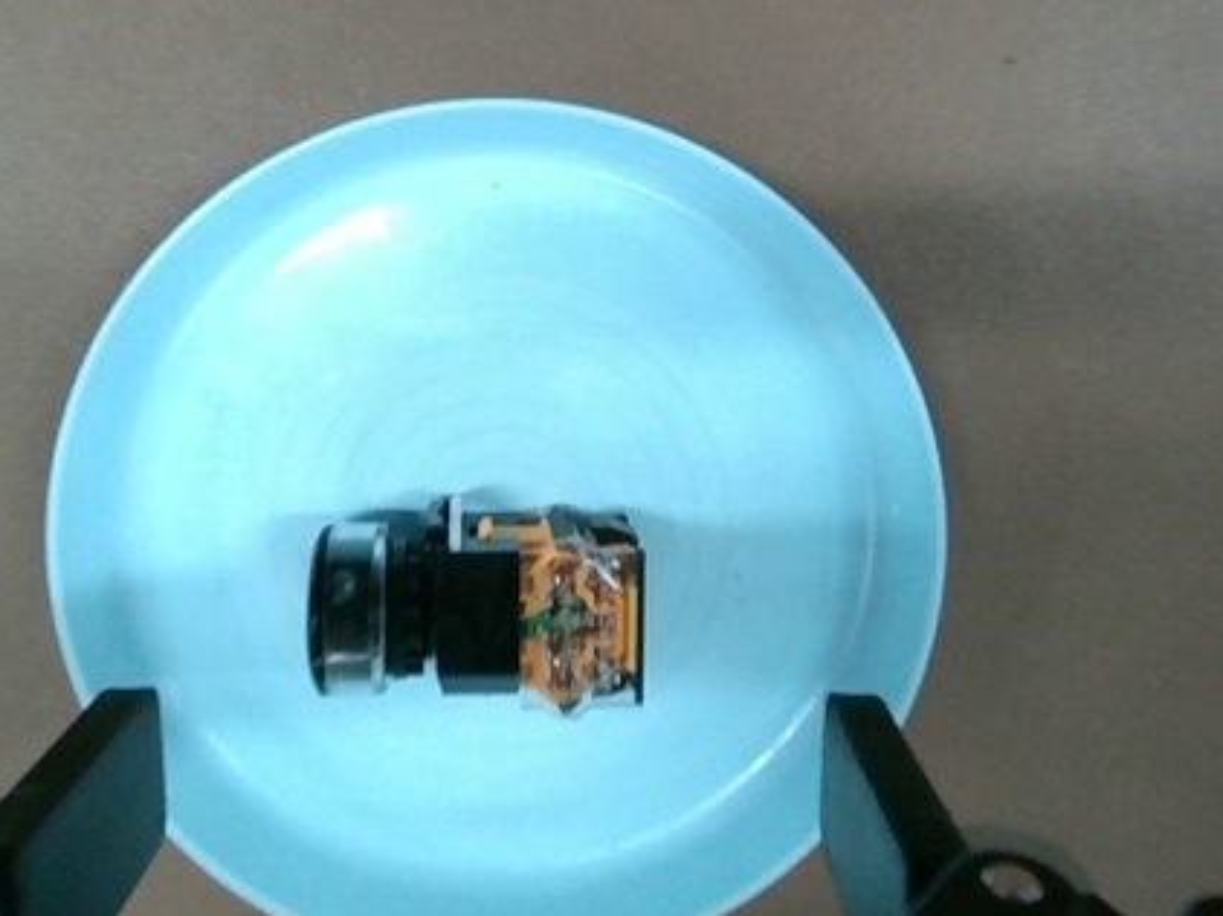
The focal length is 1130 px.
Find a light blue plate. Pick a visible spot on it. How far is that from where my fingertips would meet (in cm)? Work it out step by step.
Where the fingertips would meet: at (492, 756), depth: about 16.4 cm
Light blue plate: at (491, 302), depth: about 23.7 cm
Forward = object depth - fingertip depth = 23.7 - 16.4 = 7.3 cm
Right of the fingertips: about -0.5 cm
Down from the fingertips: about -6.8 cm
Distance = sqrt(forward^2 + right^2 + down^2) = sqrt(7.3^2 + (-0.5)^2 + (-6.8)^2) = 10.0 cm
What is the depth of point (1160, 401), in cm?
25.4
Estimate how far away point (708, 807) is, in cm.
25.2
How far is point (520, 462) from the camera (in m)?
0.241
